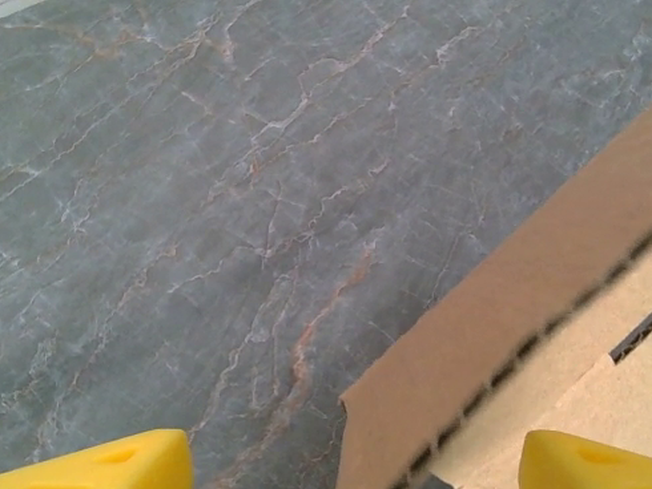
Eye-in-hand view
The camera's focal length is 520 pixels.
The extra depth of point (331,16) over point (64,371) is 6.5 cm.
Relative to the camera, point (192,88) sits at a depth of 32.8 cm.
Point (252,114) lies at roughly 32.6 cm from the camera.
The camera's distance to point (547,185) comes out to 32.4 cm.
